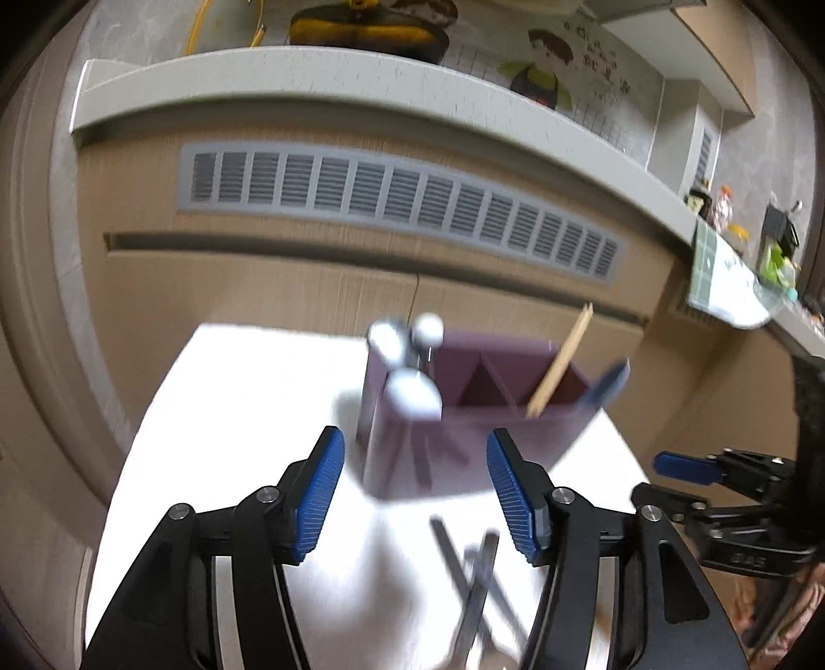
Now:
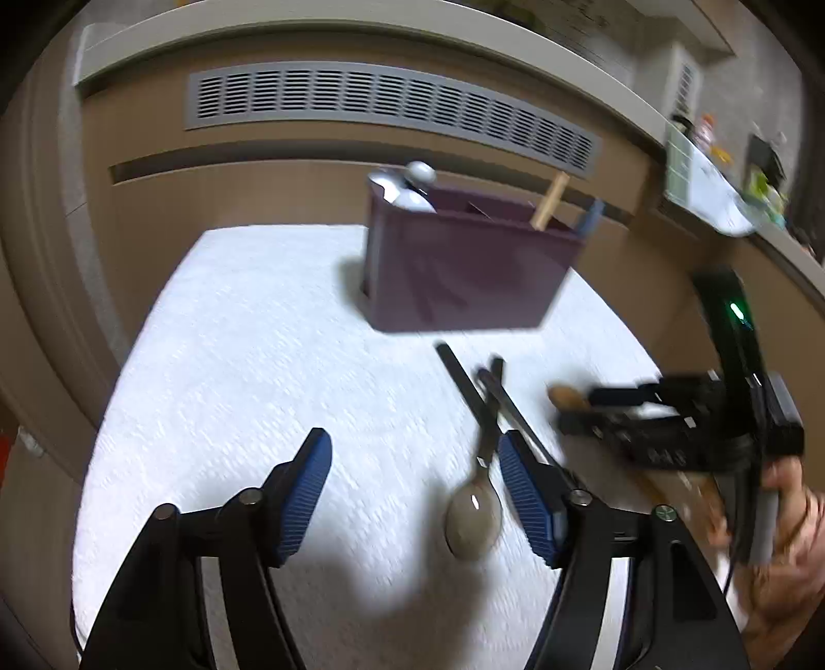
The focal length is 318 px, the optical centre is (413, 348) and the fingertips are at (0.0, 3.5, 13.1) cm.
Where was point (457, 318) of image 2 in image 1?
[457, 479]
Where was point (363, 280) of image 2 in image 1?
[358, 428]
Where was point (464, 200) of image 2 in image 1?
[476, 354]
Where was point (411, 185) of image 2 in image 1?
[416, 348]
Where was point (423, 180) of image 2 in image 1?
[430, 344]
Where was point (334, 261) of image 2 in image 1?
[332, 398]
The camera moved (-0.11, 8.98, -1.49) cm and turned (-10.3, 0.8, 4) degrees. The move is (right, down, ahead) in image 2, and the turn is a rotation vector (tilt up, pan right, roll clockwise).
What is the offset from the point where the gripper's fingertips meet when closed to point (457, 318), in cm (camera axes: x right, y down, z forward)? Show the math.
In image 1: (457, 479)
Lens distortion: too large to triangulate
Depth by eye ~ 26.2 cm
Right of the camera = (x - centre x) * depth / focal length = (457 - 413) * 26.2 / 318 = 3.6 cm
Down from the camera = (y - centre y) * depth / focal length = (318 - 348) * 26.2 / 318 = -2.5 cm
Offset = (right, down, depth) - fingertips = (3.6, -2.5, 26.2) - (0.0, 3.5, 13.1) = (3.6, -6.0, 13.1) cm
If I closed now, would that point be between the fingertips? no
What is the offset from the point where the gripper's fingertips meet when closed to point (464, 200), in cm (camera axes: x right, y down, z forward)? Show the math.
In image 1: (476, 354)
Lens distortion: too large to triangulate
Depth by eye ~ 26.6 cm
Right of the camera ~ 4.6 cm
Down from the camera ~ -13.5 cm
Offset = (right, down, depth) - fingertips = (4.6, -13.5, 26.6) - (0.0, 3.5, 13.1) = (4.6, -17.0, 13.5) cm
If I closed now, would that point be between the fingertips? no
